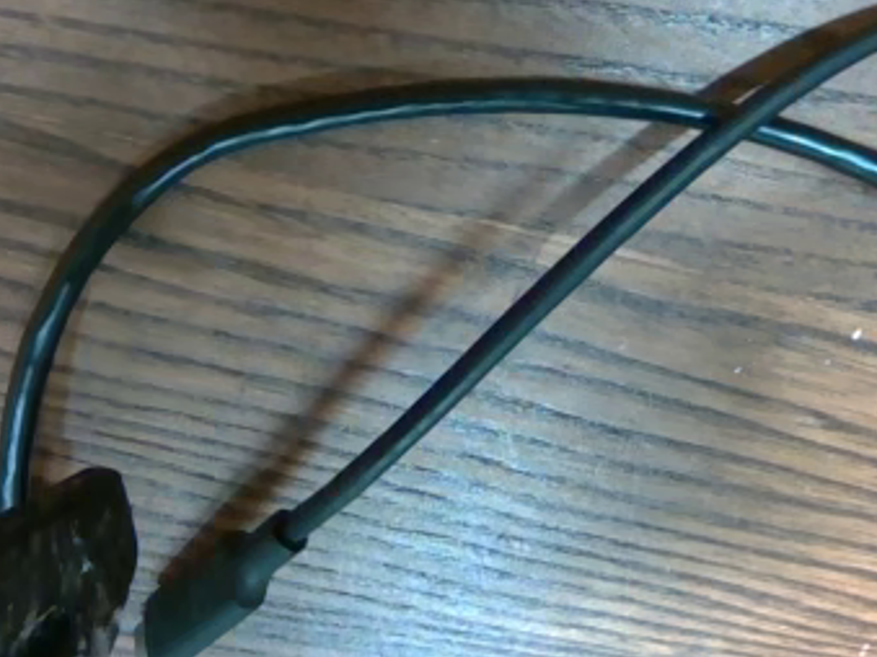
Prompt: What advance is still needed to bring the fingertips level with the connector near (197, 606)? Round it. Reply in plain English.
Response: 0.02 m forward.

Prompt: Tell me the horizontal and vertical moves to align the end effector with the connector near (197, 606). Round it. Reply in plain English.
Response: Correction is 0.05 m left and 0.04 m down.

